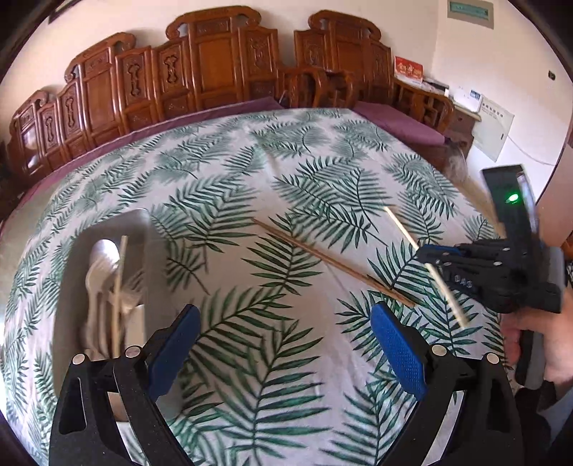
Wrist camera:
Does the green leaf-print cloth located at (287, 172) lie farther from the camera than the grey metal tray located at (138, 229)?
yes
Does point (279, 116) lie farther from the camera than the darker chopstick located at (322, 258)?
yes
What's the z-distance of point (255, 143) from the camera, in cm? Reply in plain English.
In camera coordinates, point (255, 143) has a depth of 40.9 cm.
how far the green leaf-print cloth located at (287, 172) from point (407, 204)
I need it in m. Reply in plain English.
The 3D distance between the green leaf-print cloth located at (287, 172) and point (407, 204) comes to 0.196 m.
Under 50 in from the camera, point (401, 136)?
yes
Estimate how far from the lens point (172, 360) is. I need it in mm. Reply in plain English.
The depth of point (172, 360) is 76 mm.
